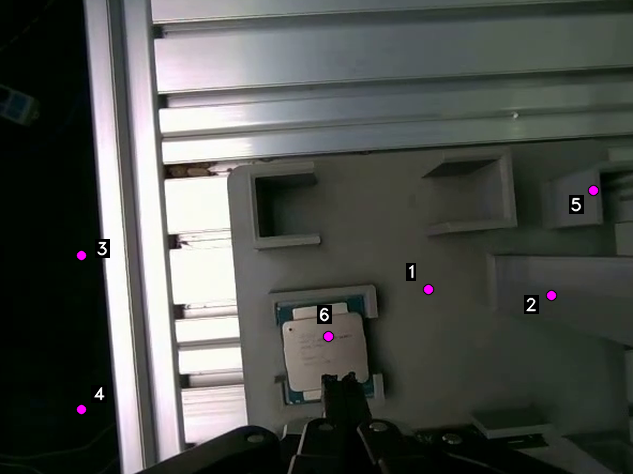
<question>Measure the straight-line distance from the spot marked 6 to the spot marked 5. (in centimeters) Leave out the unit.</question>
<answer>14.7</answer>
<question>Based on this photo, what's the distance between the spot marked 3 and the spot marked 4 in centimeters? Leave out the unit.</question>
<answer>39.1</answer>
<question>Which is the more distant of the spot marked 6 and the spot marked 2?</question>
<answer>spot marked 6</answer>
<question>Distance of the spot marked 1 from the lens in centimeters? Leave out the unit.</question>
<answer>23.6</answer>
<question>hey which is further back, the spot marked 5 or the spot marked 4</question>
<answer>spot marked 4</answer>
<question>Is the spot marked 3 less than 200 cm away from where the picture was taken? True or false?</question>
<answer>true</answer>
